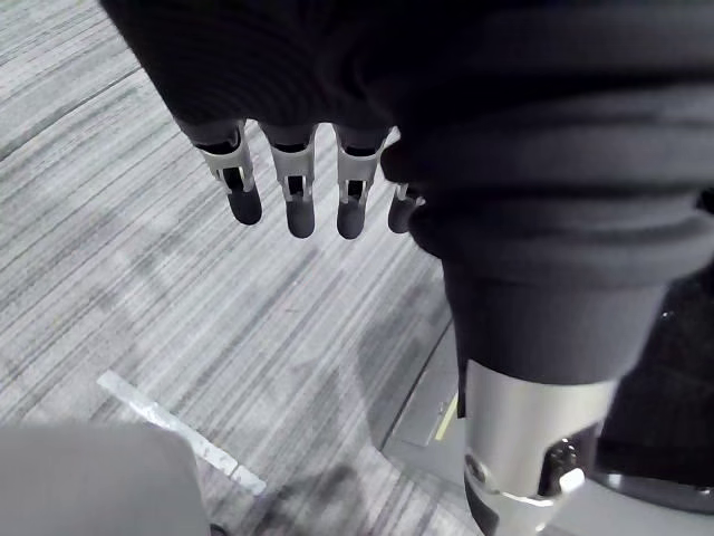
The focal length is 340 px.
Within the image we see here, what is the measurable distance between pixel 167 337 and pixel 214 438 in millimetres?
169

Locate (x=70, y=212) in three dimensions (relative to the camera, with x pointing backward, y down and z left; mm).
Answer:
(-494, -96, 431)

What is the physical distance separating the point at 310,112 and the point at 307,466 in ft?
1.96

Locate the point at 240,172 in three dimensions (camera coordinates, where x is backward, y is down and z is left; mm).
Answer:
(-144, -45, 54)

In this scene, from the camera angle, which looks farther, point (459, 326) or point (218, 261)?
point (218, 261)

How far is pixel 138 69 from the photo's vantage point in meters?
0.57

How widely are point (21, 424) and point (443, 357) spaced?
26.28 inches

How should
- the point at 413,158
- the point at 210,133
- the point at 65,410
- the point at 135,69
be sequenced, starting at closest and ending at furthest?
the point at 413,158, the point at 210,133, the point at 65,410, the point at 135,69

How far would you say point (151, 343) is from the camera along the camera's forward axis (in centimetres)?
50.7

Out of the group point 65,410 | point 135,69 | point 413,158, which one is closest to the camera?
point 413,158

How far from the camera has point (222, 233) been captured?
579 millimetres

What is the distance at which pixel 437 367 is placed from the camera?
27.63 inches

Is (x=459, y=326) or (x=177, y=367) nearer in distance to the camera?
(x=459, y=326)

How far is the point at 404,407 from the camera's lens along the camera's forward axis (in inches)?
25.76

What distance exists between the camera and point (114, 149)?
534 mm

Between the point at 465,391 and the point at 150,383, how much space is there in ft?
1.82

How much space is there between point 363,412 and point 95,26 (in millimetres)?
804

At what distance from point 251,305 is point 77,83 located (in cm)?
44.2

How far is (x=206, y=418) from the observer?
51.8 centimetres

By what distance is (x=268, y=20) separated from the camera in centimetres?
5.9

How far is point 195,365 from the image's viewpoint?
0.53 metres

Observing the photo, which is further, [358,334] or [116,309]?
[358,334]

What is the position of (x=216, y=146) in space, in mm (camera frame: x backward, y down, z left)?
(-119, -46, 53)
